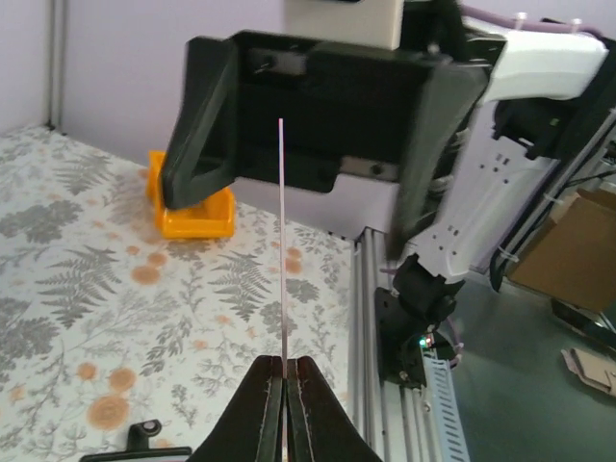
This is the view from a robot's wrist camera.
Query: From this vantage point, how far off is pixel (23, 23) (metres)? Reply in plain English.
Result: I'd say 0.688 metres.
Query: Please report how much more distance separates the camera from pixel (505, 257) than from pixel (611, 419). Give it in metres. Reply in plain English.
Result: 0.217 metres behind.
Query: How long would a straight line from pixel (327, 258) to pixel (4, 192) be (metres)? Reply in plain English.
Result: Looks like 0.555 metres.
Query: distance pixel (611, 419) and pixel (266, 164)
Give it in metres. Reply in plain English.
Result: 0.788 metres
Query: Need to know if pixel (4, 192) is further from the camera than pixel (266, 164).
Result: yes
Query: the depth at pixel (335, 85) (metres)? Reply in plain English.
Result: About 0.181 metres from the camera.
